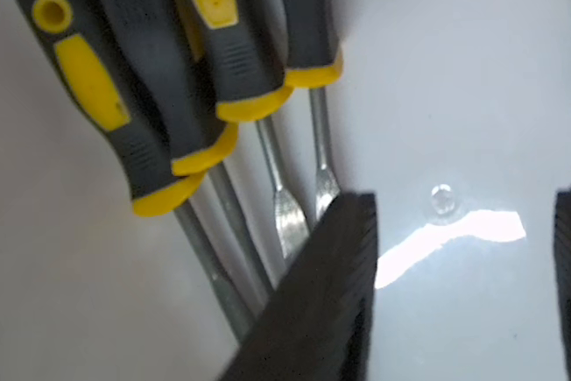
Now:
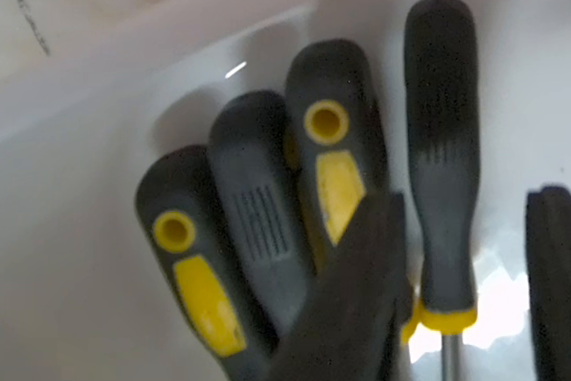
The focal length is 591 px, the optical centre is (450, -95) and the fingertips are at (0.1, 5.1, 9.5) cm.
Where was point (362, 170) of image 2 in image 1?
out of view
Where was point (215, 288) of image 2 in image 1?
[95, 64]
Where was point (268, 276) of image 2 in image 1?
[141, 44]
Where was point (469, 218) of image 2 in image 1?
out of view
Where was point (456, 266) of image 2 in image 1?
[314, 22]
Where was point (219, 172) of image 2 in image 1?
out of view
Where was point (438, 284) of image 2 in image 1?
[298, 41]
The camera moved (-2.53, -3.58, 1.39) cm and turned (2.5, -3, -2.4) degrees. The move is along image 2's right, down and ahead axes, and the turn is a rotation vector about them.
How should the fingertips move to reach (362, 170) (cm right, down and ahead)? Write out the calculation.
In image 1: out of view, so can't triangulate
Estimated depth ~ 11.4 cm
Right of the camera ~ -1.7 cm
Down from the camera ~ 4.8 cm
Offset = (right, down, depth) - fingertips = (-1.7, 4.8, 11.4) - (0.1, 5.1, 9.5) = (-1.8, -0.3, 1.9) cm
Would closing now pinch that exact spot? no
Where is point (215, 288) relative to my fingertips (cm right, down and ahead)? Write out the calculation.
In image 1: (95, 64)
Lens distortion: small
Without the rotation = (95, 64) rotated by (-2.5, 3, 2.4) degrees = (125, 73)
Disparity in y = 73 - 288 = -215 px
Pixels from centre = 73 - (-95) = 168 px
Depth = (focal length * move down - pixels from centre * move ahead) / disparity = (591 * (-3.58) - 168 * 1.39) / (-215) = (-2115.78 - 233.52) / (-215) = -2349.3 / (-215) = 10.9 cm
Right of the camera ~ -4.4 cm
Down from the camera ~ 6.6 cm
Offset = (right, down, depth) - fingertips = (-4.4, 6.6, 10.9) - (0.1, 5.1, 9.5) = (-4.5, 1.5, 1.4) cm
Would closing now pinch that exact spot? no
